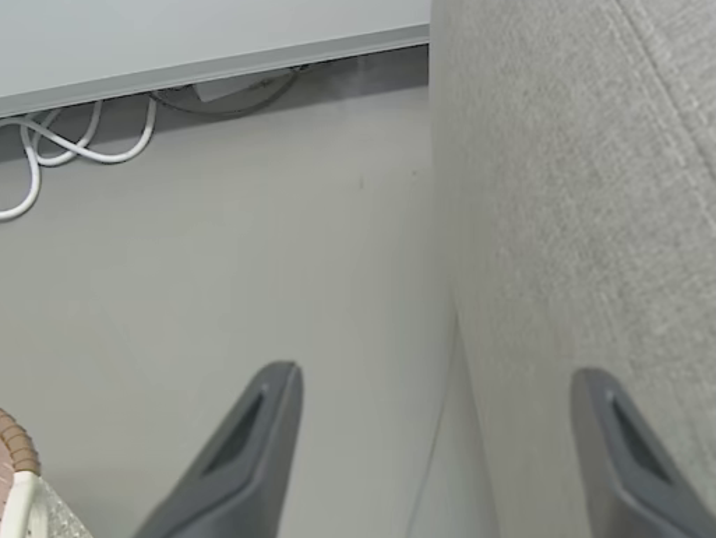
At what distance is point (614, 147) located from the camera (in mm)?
171

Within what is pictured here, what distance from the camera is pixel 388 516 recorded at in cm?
44.3

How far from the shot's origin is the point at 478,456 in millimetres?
462

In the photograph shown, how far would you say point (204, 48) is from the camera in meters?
0.681

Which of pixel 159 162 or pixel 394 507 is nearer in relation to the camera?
pixel 394 507

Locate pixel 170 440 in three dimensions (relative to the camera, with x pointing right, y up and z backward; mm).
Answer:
(-137, -126, -507)

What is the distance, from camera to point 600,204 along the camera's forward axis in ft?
0.557

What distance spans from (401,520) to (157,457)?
0.185 m

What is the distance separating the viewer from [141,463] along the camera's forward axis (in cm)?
49.8

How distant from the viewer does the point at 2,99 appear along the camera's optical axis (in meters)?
0.692

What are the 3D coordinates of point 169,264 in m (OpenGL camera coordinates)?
(-0.165, 0.002, -0.629)

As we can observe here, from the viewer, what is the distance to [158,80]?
0.698 m

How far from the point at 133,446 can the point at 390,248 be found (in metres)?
0.262

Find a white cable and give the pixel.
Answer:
(42, 153)

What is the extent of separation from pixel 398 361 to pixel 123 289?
0.254m

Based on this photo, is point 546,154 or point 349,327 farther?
point 349,327

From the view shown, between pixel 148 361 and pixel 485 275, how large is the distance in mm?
374

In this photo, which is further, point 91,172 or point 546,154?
point 91,172
